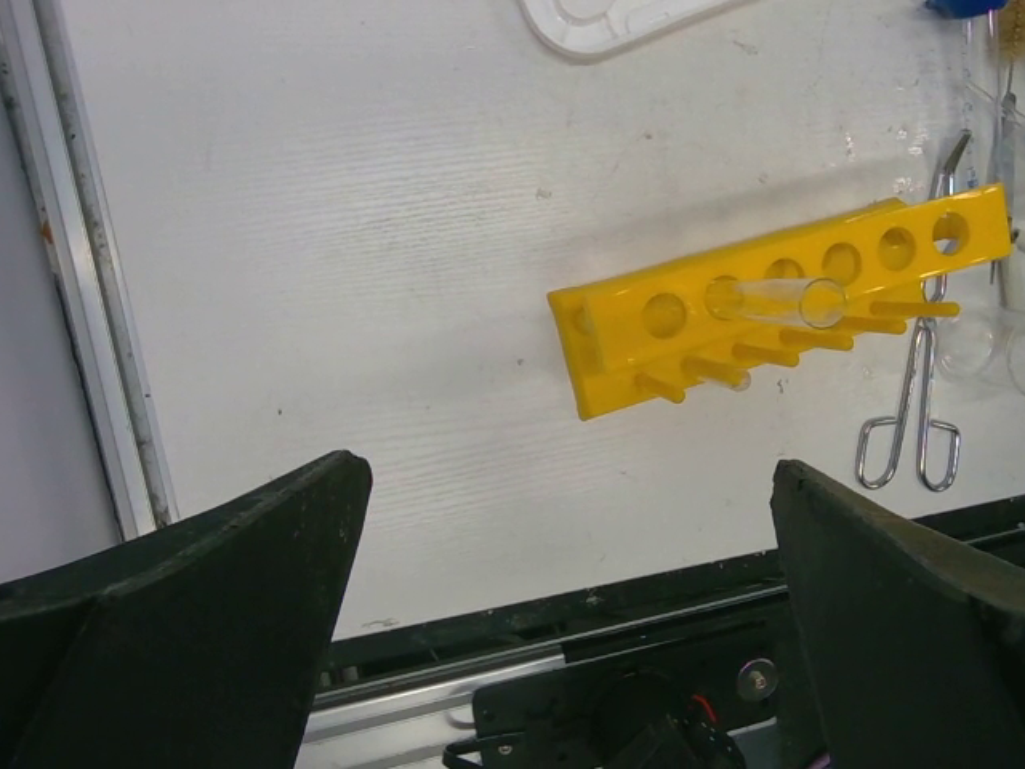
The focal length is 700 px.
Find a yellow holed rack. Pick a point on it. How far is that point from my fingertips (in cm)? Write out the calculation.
Where the fingertips would meet: pixel (566, 472), depth ≈ 14.9 cm
Yellow holed rack: pixel (647, 345), depth ≈ 33.2 cm
Ahead = object depth - fingertip depth = 33.2 - 14.9 = 18.3 cm
Right of the fingertips ≈ 3.3 cm
Down from the fingertips ≈ -4.0 cm
Distance = sqrt(ahead^2 + right^2 + down^2) = sqrt(18.3^2 + 3.3^2 + (-4.0)^2) = 19.0 cm
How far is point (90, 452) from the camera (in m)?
0.41
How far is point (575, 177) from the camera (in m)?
0.40
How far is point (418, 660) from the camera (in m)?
0.43
